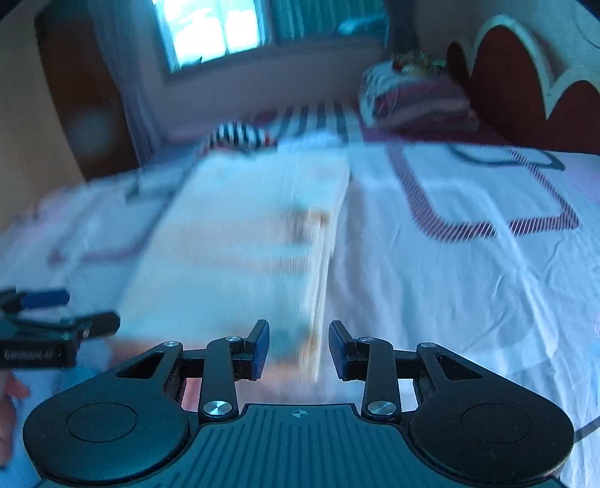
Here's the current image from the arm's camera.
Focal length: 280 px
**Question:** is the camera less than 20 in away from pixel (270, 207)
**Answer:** yes

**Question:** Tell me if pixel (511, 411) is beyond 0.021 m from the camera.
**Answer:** yes

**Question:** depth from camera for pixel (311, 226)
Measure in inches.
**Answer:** 9.3 in

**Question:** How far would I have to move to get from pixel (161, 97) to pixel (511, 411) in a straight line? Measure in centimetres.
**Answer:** 228.0 cm

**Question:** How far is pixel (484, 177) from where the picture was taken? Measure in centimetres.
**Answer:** 30.9 cm

